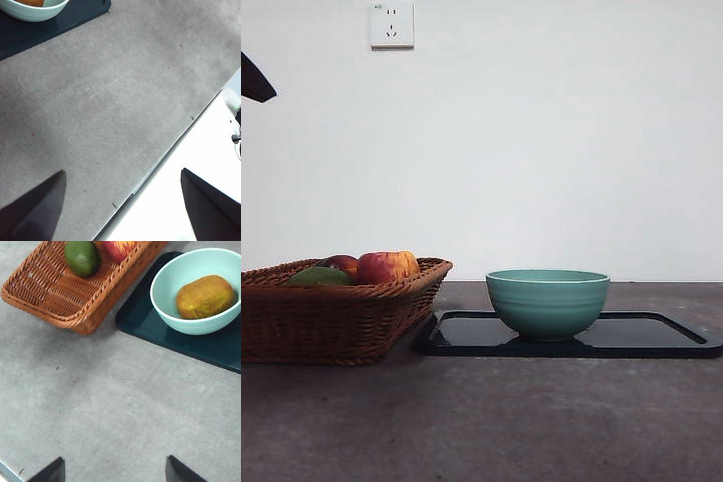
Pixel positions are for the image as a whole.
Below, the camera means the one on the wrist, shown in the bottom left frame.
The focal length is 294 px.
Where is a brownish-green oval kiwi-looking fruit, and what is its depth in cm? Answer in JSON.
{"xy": [205, 297], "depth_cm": 36.1}
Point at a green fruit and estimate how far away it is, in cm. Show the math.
Pixel: (83, 256)
Endpoints: (65, 258), (100, 258)
Size in pixels = 100 − 65 = 35 px
Real size ≈ 5.7 cm
Distance from the camera = focal length × real size ÷ size in pixels = 294 × 5.7 ÷ 35 = 47.9 cm
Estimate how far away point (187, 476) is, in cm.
10.1
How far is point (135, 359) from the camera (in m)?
0.410
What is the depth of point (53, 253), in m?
0.518
